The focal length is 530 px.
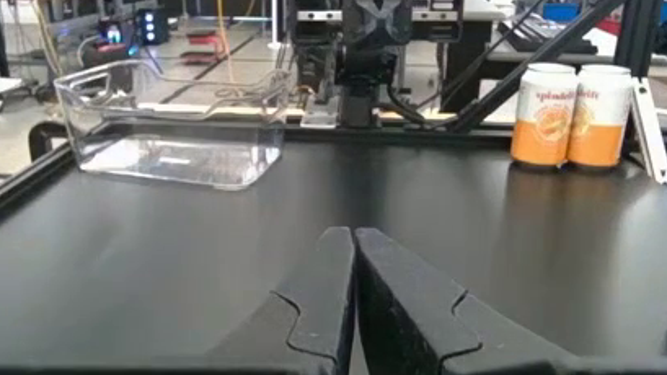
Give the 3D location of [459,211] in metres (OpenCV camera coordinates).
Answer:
(0.127, 0.023, 0.546)

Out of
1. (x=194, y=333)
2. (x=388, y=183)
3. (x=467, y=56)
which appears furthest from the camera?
(x=467, y=56)

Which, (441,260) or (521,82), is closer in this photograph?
(441,260)

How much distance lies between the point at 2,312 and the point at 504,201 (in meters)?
0.47

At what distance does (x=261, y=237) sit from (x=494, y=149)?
39.4 cm

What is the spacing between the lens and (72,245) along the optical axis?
47.0 centimetres

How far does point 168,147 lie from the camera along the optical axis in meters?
0.71

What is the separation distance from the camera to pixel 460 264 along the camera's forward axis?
44.7 cm

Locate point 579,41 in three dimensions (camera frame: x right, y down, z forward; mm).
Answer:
(354, -211, 761)

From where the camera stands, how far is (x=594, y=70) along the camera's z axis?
667mm

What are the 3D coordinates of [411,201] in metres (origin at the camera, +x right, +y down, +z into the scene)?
(0.082, 0.014, 0.566)

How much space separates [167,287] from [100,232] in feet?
0.42

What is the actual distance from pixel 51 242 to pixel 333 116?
44.9 centimetres

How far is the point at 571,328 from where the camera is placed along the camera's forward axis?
37.2 cm

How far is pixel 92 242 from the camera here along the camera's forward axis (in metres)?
0.47

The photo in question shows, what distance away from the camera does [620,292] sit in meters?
0.41

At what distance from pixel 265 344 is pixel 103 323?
1.153 feet

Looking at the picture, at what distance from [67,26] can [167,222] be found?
4484mm

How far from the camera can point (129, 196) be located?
57.0 cm

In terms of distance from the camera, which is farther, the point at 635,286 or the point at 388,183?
the point at 388,183

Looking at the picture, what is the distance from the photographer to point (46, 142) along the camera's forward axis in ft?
2.26

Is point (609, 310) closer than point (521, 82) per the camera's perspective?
Yes

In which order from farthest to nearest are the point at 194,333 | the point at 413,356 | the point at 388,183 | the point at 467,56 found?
the point at 467,56
the point at 388,183
the point at 194,333
the point at 413,356
